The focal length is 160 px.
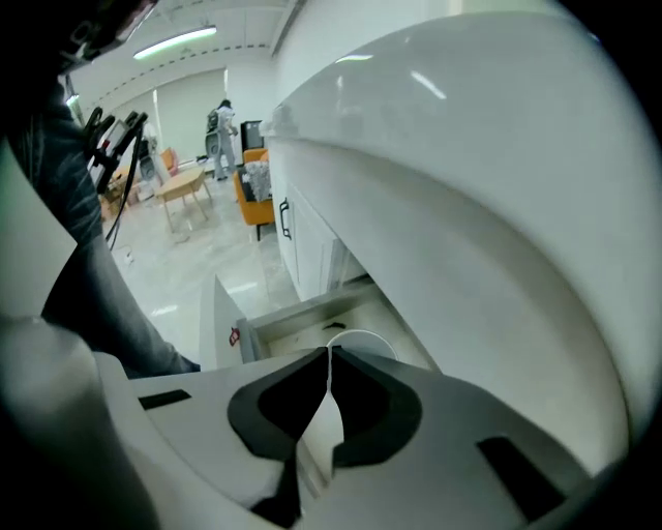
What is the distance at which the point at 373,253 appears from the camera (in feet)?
0.421

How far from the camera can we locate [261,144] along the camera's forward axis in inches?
103.09

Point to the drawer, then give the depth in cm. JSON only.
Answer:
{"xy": [296, 319], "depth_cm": 20.7}

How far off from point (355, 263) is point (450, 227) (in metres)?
0.169

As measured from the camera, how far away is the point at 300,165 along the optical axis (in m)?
0.237

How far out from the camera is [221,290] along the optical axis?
149mm

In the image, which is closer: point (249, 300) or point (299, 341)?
point (299, 341)

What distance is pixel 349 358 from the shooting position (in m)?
0.084

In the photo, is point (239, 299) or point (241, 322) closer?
point (241, 322)

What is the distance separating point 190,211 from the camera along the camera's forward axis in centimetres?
154.2

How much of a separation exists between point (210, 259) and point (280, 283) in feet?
2.165

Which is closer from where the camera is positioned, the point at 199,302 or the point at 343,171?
the point at 343,171

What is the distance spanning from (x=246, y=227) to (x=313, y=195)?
1385mm

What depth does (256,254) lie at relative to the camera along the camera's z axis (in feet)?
3.635

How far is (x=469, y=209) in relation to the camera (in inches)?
2.04

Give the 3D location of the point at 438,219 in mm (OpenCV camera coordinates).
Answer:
(54, -25, 67)

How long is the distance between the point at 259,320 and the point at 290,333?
0.202ft

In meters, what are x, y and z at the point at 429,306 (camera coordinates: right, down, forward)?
(0.062, 0.023, 0.085)
